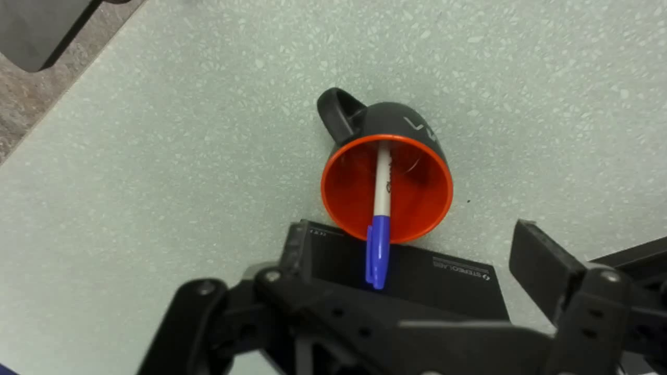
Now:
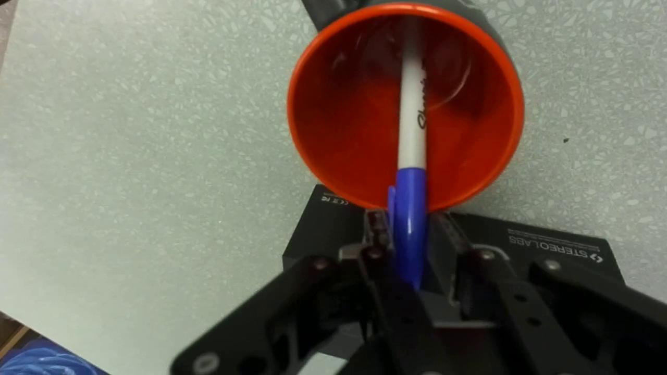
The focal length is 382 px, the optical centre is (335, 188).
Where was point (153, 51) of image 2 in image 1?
[193, 116]
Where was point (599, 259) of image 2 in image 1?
[487, 278]
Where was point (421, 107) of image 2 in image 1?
[388, 179]
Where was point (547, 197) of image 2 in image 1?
[457, 236]
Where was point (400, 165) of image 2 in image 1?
[375, 214]
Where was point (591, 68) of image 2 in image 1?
[482, 161]
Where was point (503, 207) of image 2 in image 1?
[430, 242]
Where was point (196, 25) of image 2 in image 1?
[232, 104]
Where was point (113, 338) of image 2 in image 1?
[70, 355]
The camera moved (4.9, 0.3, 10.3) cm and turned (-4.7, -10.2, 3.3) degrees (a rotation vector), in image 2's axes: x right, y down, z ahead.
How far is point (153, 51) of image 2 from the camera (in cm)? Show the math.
Match in image 1: (193, 116)
Lens distortion: small
With the camera's turn undone = (193, 116) rotated by (4.7, 10.2, -3.3) degrees = (260, 94)
Parallax in x = 260 - 153 = 107 px
Pixels from centre = 260 - 335 = -75 px
Depth = (focal length * move right - pixels from centre * move ahead) / parallax = (382 * 4.9 - (-75) * 10.3) / 107 = (1871.8 - (-772.5)) / 107 = 2644.3 / 107 = 24.7 cm
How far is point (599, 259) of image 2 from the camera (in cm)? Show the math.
Match in image 1: (487, 278)
Lens distortion: small
With the camera's turn undone = (487, 278) rotated by (4.7, 10.2, -3.3) degrees = (574, 241)
Parallax in x = 574 - 599 = -25 px
Pixels from centre = 574 - 335 = 239 px
Depth = (focal length * move right - pixels from centre * move ahead) / parallax = (382 * 4.9 - 239 * 10.3) / (-25) = (1871.8 - 2461.7) / (-25) = -589.9 / (-25) = 23.6 cm
